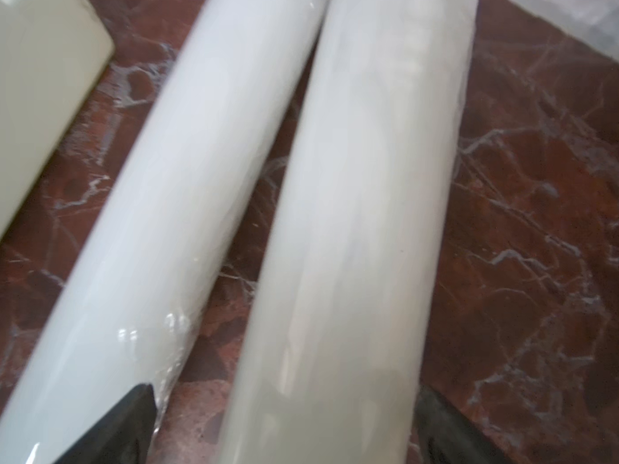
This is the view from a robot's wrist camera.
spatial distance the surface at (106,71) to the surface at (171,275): 144 mm
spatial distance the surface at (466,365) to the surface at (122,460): 154 mm
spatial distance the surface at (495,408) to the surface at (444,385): 26 mm
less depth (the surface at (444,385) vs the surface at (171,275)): the surface at (171,275)
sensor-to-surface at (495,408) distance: 159 mm
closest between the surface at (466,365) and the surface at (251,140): the surface at (251,140)
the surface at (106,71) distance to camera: 173 mm
